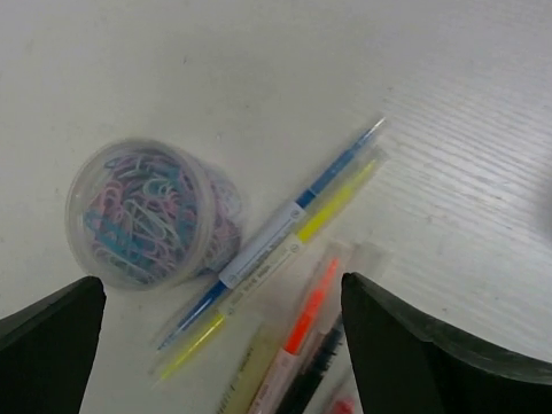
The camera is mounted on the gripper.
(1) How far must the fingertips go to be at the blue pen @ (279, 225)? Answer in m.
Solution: 0.061m
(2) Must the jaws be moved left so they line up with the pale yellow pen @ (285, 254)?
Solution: no
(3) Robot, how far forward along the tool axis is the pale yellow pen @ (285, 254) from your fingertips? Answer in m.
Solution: 0.039m
